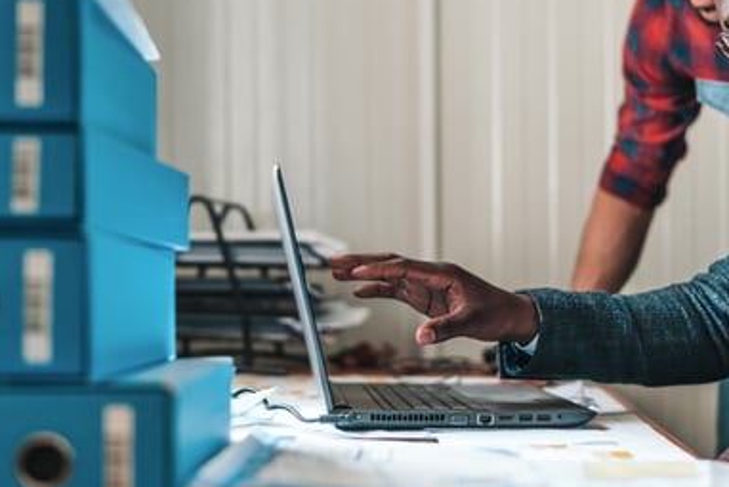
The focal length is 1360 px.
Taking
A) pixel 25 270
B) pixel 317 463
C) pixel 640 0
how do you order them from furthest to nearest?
pixel 640 0 → pixel 317 463 → pixel 25 270

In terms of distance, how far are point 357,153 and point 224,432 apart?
1414mm

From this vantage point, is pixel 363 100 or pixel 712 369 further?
pixel 363 100

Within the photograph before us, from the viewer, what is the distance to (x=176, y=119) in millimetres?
2302

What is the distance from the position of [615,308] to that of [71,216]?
33.6 inches

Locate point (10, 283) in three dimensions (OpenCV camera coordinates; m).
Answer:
(-0.18, 0.02, 0.70)

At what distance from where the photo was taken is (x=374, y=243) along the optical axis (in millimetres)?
2302

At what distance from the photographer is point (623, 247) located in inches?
83.7

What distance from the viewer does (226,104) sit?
2.29m

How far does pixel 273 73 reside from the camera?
230 cm

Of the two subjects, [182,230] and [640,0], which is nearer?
[182,230]

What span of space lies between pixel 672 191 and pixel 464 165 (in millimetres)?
360

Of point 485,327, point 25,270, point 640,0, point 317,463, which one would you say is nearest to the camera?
point 25,270

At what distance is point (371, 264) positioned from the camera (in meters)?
1.36

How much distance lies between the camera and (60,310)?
0.69 m

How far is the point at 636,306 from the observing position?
147 centimetres

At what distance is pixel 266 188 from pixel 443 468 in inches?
56.9

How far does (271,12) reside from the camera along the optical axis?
2.29m

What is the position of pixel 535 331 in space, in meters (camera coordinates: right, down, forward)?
(0.17, 0.09, 1.39)

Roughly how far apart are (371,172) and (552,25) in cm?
40

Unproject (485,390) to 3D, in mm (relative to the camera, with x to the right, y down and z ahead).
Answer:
(131, 159, 1470)

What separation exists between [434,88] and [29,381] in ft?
5.42

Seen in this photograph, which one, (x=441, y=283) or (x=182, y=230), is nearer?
(x=182, y=230)
